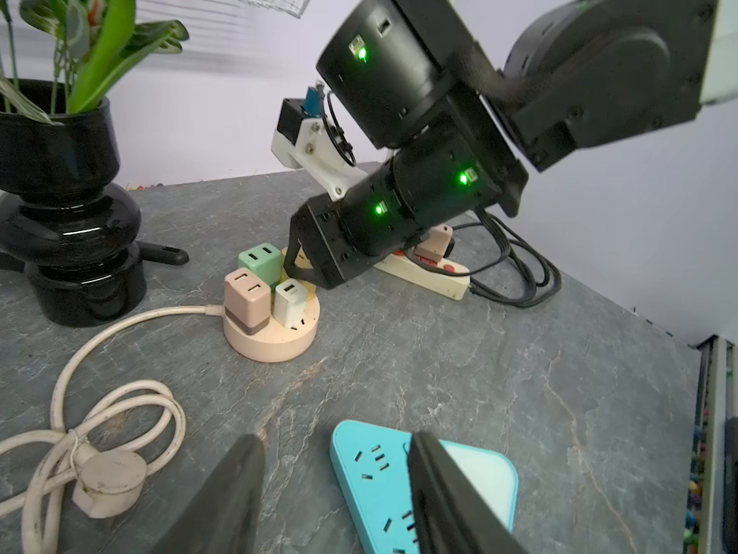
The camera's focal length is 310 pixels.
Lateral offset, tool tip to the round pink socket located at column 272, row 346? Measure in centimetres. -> 5.5 centimetres left
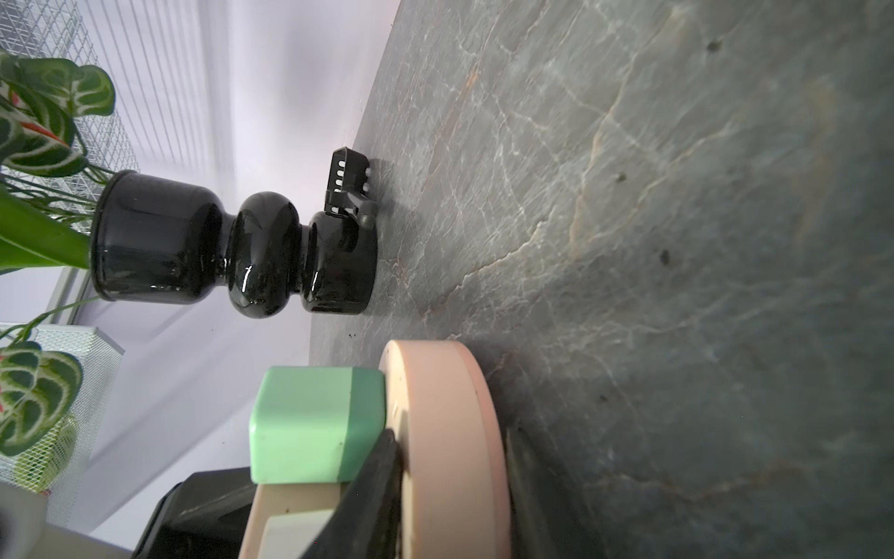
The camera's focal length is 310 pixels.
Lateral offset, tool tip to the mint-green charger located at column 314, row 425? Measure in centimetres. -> 4.4 centimetres left
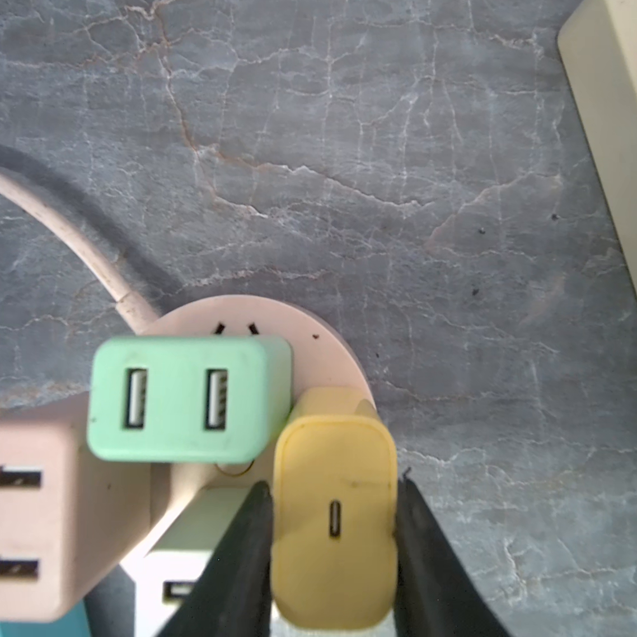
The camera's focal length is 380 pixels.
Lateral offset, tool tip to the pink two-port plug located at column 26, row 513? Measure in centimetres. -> 6.8 centimetres left
